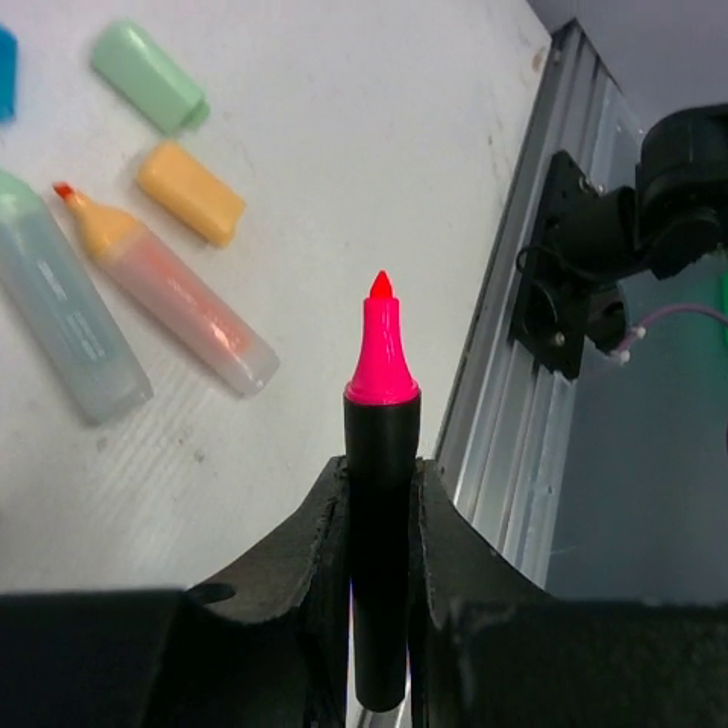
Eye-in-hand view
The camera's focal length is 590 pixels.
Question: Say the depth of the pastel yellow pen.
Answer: 8 inches

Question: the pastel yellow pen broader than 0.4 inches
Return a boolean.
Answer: true

